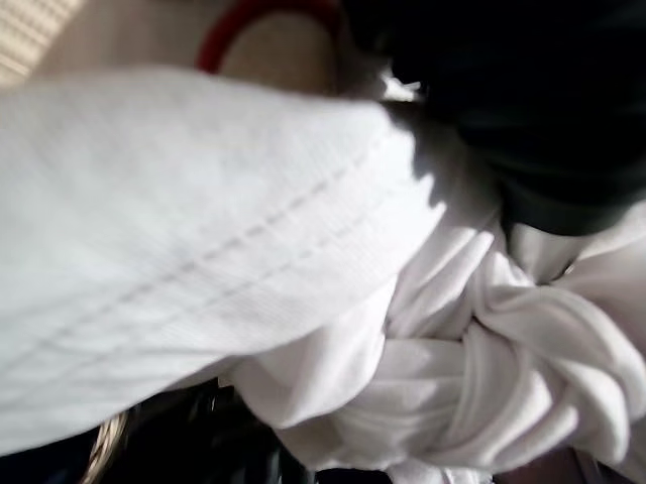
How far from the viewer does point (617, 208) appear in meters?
0.06

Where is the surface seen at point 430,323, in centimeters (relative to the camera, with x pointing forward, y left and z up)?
(7.1, -2.3, -1.4)

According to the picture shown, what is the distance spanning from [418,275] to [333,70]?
48mm

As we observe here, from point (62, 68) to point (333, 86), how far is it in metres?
0.08

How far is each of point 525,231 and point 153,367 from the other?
0.09 meters

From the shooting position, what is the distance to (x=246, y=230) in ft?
0.19

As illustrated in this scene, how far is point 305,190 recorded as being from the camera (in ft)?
0.19

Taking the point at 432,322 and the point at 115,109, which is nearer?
the point at 115,109

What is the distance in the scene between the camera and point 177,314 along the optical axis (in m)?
0.06

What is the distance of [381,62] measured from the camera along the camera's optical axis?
6.3cm

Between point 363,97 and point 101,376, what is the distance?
0.259 feet

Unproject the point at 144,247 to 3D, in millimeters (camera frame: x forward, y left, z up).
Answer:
(53, 31, 2)

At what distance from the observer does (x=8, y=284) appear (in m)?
0.05

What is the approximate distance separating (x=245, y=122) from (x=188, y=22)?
0.103ft

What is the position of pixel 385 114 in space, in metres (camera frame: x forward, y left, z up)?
(0.061, -0.011, 0.028)

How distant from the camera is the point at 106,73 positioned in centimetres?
5.0

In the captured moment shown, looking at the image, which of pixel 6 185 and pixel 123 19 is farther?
pixel 123 19

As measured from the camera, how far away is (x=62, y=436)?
71mm

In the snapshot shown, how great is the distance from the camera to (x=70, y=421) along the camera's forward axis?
67 millimetres

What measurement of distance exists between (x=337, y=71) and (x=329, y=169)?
0.03m
